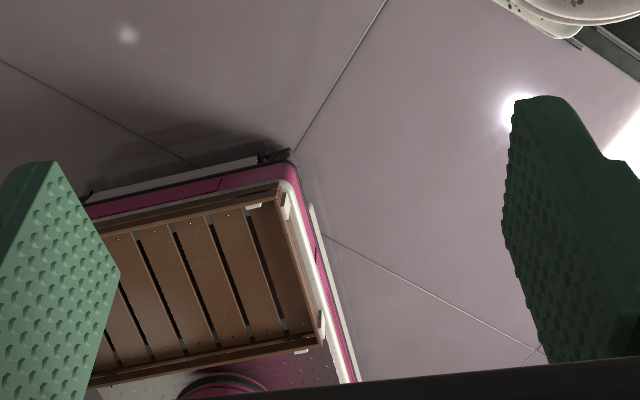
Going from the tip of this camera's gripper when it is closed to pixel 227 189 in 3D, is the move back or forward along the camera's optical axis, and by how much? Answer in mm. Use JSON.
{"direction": "forward", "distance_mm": 932}

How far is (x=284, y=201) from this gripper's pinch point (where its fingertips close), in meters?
0.872

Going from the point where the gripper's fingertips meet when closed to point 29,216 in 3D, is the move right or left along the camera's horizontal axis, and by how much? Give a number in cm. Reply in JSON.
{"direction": "left", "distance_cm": 4.9}

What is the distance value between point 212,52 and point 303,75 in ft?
0.630

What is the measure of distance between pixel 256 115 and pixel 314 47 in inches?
7.50

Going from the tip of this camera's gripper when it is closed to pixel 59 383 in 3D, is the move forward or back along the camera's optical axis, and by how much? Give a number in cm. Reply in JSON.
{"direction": "back", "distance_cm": 1.8}

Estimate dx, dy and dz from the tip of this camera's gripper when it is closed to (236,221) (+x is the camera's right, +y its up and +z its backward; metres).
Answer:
(-0.146, -0.040, -0.919)

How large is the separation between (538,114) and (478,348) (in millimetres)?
1481

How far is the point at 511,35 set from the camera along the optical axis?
1159mm

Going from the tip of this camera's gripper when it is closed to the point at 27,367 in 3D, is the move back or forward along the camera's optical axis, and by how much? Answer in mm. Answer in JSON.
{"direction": "back", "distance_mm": 28}

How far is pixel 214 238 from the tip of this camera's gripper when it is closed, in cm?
97.3

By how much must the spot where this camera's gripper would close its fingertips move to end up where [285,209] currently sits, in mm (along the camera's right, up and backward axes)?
(-53, -17, -858)

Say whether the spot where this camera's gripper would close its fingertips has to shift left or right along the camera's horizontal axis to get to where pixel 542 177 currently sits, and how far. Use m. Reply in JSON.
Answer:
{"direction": "right", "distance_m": 0.045}

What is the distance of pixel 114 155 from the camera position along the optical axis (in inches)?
50.63

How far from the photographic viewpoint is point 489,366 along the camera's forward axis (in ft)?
4.962

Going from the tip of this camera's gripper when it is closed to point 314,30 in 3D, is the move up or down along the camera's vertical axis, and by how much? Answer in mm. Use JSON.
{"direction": "up", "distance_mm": 341}

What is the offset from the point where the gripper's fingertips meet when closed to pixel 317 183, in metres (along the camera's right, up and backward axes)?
(0.000, 0.036, -1.172)

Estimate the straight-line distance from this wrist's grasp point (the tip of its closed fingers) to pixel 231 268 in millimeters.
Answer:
983

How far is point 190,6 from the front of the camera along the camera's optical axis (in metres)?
1.149

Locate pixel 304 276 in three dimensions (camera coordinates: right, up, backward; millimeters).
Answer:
(-29, -144, -1085)
